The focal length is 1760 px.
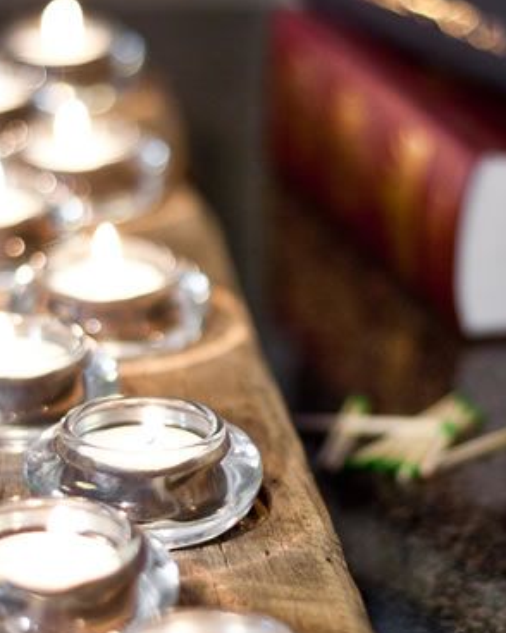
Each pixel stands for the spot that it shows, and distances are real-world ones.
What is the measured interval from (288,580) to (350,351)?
15.4 inches

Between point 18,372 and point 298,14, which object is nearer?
point 18,372

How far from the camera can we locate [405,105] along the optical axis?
1.04 metres

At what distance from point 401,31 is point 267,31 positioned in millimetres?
576

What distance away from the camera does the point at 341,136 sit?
1.14m

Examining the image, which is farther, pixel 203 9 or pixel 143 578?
pixel 203 9

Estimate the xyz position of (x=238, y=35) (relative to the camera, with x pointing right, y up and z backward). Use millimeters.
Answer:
(-14, 265, -1689)

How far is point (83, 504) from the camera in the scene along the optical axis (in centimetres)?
58

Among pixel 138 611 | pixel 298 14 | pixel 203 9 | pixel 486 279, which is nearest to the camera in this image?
pixel 138 611

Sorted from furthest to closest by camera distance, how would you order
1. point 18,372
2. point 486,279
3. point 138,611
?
point 486,279
point 18,372
point 138,611

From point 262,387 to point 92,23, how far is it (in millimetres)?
585

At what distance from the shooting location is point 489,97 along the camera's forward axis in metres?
1.05

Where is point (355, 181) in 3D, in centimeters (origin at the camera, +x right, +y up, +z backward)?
(6, 8, -112)

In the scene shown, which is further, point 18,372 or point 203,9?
point 203,9

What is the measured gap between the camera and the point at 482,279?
0.97 meters

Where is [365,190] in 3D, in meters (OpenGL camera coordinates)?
(0.07, 0.08, -1.10)

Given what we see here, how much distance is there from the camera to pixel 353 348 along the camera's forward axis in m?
0.99

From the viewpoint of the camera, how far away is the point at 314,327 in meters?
1.02

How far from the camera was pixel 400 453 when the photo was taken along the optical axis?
85 centimetres

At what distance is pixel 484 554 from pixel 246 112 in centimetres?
76

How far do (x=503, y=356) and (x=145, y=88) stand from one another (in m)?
0.39

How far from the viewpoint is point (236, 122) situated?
4.65ft

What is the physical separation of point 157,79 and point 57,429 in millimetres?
688
